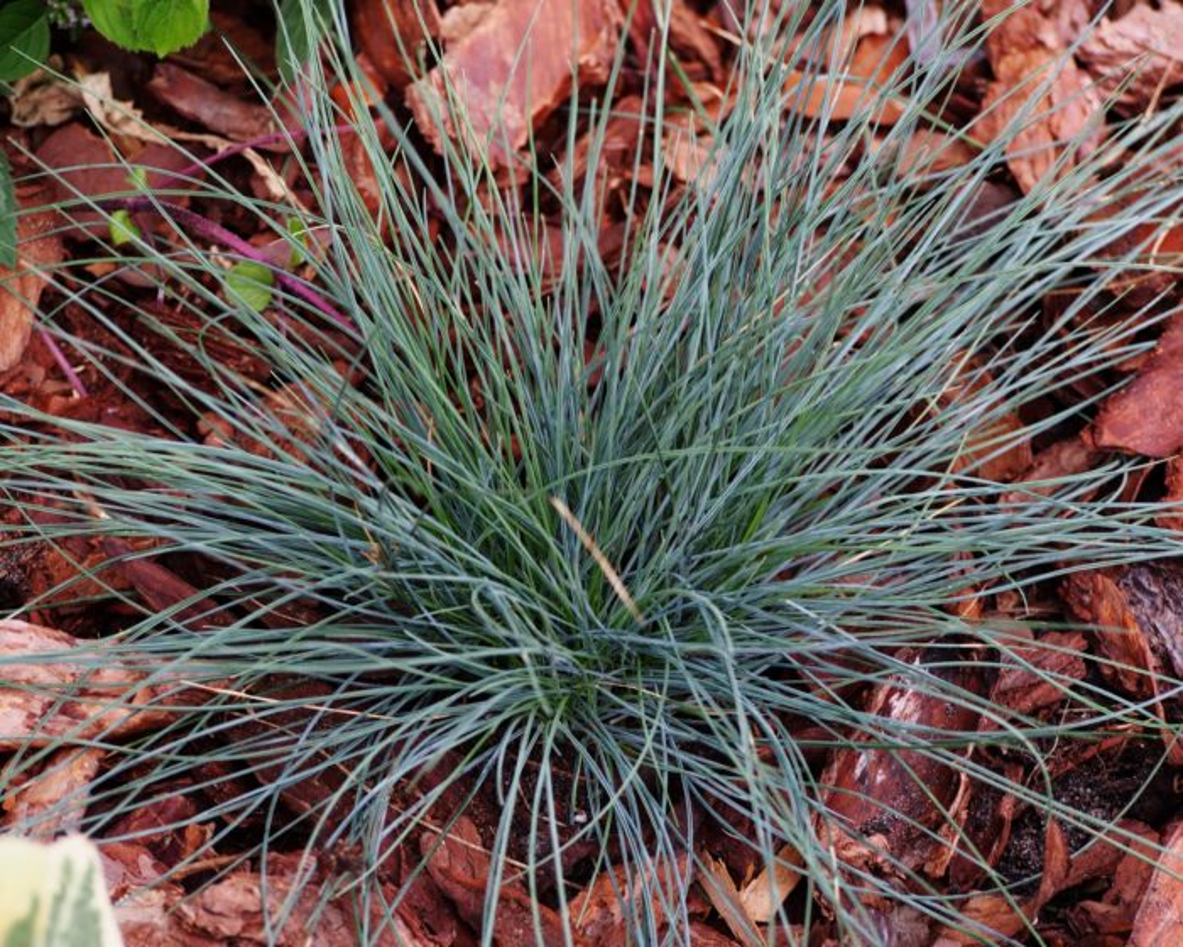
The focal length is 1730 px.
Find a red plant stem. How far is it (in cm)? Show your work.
Pixel: (228, 242)
Endpoints: (103, 202), (354, 323)
Size in pixels = sqrt((354 - 103)^2 + (323 - 202)^2) = 279 px
Real size: about 8.5 cm
Distance = focal length * real size / size in pixels = 1730 * 8.5 / 279 = 52.7 cm
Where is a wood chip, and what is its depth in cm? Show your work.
Pixel: (896, 778)
Endpoints: (855, 866), (947, 670)
Size in pixels = sqrt((947 - 855)^2 + (866 - 670)^2) = 217 px
Real size: about 6.0 cm
Distance = focal length * real size / size in pixels = 1730 * 6.0 / 217 = 47.8 cm
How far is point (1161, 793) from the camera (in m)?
0.496
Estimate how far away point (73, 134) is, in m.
0.580
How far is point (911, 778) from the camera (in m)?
0.484
